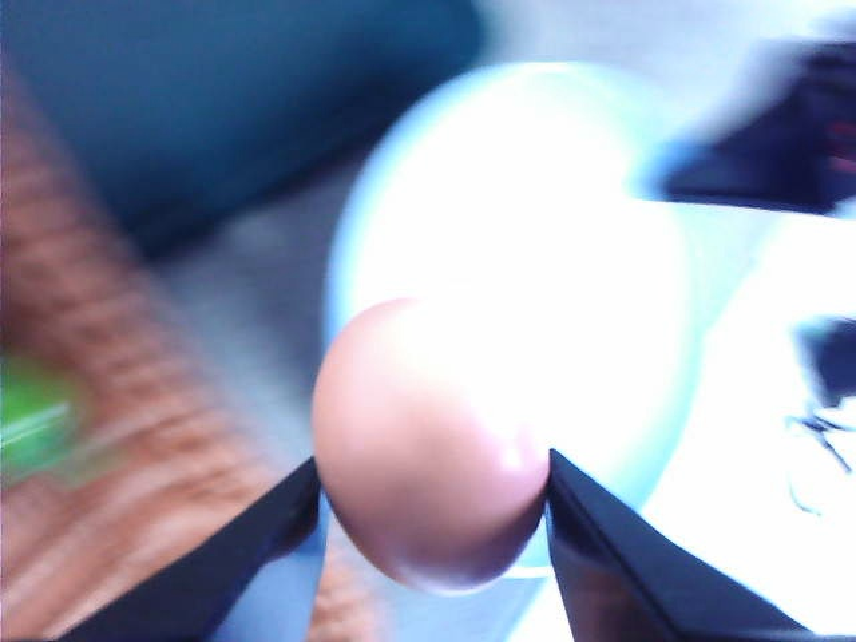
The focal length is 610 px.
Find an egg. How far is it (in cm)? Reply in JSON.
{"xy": [432, 454], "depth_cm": 9.5}
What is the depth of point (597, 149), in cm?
31.6
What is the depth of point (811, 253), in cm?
45.4
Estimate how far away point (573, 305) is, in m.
0.282
